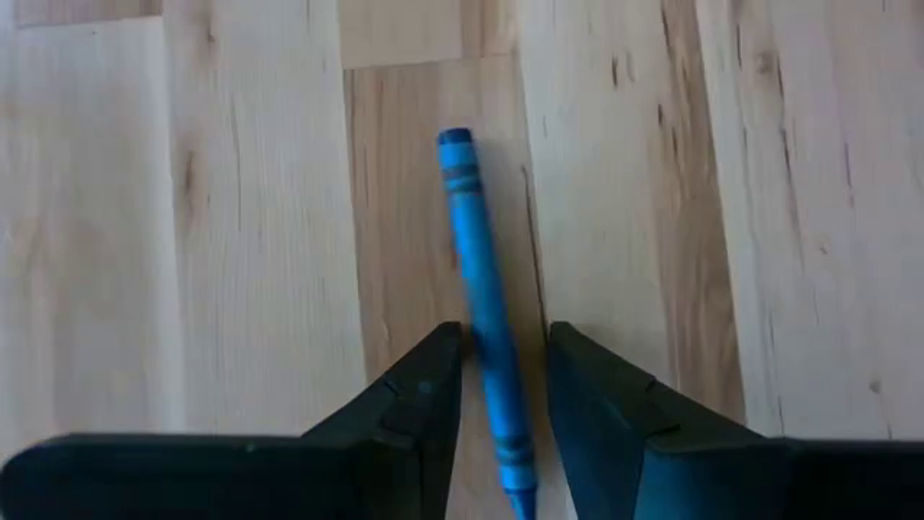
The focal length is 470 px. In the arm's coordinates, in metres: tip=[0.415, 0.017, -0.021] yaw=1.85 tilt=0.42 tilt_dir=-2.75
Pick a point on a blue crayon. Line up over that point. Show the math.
Blue crayon: pixel (508, 416)
Spot straight below the gripper: (508, 345)
Offset right in the image ≈ 0.000 m
Offset up in the image ≈ -0.012 m
Image right, in the arm's axes = (cos(yaw), sin(yaw)) = (cos(1.85), sin(1.85)) = (-0.276, 0.961)
Image up, in the arm's axes = (-sin(yaw), cos(yaw)) = (-0.961, -0.276)
Move = offset right × image right + offset up × image up = 0.000 × (-0.276, 0.961) + (-0.012) × (-0.961, -0.276) = (0.012, 0.003) m
New position = tip + move = (0.415, 0.017) + (0.012, 0.003) = (0.427, 0.020) m
Distance to move = √(0.012² + 0.003²) = 0.012 m
Lined up before the move (within 0.02 m)? 0.012 < 0.02, so yes
